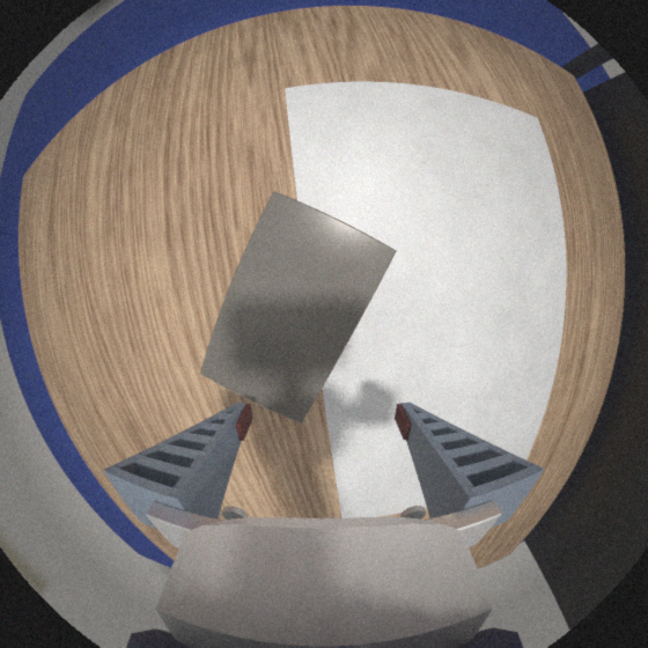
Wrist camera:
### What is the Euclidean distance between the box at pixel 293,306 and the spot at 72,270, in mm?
About 263 mm, straight-line.

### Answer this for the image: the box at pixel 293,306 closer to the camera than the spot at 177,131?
yes

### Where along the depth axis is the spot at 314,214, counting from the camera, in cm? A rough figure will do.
About 10 cm.

